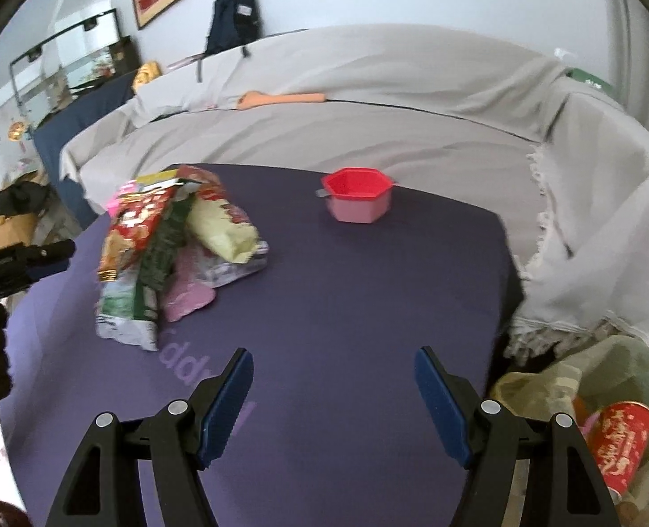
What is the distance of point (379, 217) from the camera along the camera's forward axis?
10.84 inches

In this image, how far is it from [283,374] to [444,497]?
124 millimetres

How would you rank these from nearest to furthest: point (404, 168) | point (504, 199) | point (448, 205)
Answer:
1. point (448, 205)
2. point (504, 199)
3. point (404, 168)

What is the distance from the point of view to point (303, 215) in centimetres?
28.9

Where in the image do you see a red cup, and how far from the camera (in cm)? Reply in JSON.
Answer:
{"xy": [360, 201], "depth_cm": 25.5}

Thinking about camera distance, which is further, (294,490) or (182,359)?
(182,359)

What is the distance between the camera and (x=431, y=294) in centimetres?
19.9

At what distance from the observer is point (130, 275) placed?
0.602 ft

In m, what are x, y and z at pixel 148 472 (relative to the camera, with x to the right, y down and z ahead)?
(-0.115, 0.130, 0.111)

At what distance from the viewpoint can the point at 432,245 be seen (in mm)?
239

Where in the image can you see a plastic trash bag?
(599, 403)

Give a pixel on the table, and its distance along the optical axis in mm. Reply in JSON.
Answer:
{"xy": [355, 294], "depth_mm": 206}

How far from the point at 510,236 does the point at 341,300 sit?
9.97 inches

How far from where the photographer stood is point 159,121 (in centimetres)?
117.9

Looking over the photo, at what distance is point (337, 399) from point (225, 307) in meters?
0.114

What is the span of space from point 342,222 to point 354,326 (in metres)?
0.123

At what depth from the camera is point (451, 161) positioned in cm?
42.3

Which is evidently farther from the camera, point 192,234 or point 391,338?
point 192,234

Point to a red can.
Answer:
[619, 446]

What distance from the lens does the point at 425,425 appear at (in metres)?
0.130

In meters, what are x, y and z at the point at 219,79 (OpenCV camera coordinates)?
(-0.478, -0.843, 0.987)
